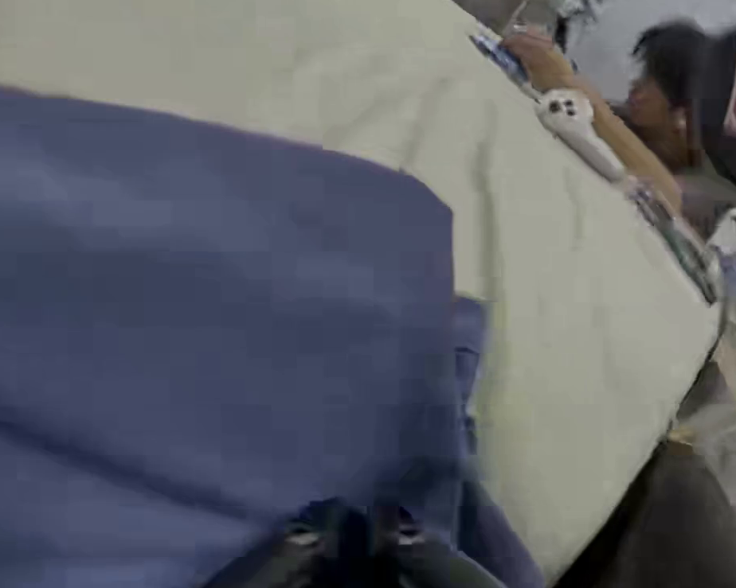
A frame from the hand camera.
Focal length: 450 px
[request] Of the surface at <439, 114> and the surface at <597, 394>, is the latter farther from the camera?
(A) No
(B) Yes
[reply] A
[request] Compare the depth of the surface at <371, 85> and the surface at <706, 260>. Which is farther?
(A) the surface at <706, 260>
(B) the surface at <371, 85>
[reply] A
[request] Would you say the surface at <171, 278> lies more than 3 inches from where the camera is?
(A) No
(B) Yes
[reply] B
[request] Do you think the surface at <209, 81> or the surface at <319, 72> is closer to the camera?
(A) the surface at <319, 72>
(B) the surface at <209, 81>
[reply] B
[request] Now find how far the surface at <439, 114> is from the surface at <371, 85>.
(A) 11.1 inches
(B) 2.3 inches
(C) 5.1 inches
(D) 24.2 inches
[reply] B
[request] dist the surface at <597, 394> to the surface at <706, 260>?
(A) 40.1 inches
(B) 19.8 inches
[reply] B
